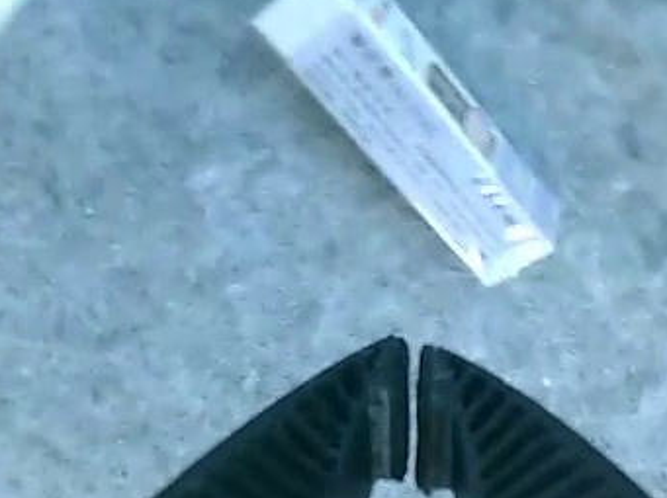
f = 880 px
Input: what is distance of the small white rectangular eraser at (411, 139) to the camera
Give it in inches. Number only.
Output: 5.7
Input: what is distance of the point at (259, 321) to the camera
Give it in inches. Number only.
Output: 7.3
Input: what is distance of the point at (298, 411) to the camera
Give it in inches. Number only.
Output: 4.4
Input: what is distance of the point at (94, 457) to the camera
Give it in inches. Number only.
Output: 8.4
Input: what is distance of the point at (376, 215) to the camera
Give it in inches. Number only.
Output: 6.7
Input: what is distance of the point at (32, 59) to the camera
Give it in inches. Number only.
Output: 6.5
